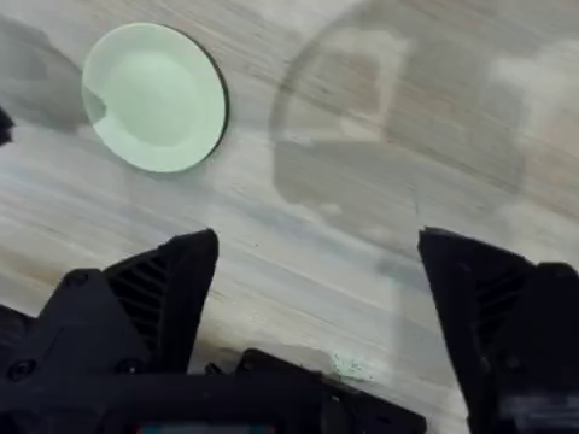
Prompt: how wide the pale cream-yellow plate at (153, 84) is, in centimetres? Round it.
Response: 12

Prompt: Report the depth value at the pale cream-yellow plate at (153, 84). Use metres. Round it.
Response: 0.34

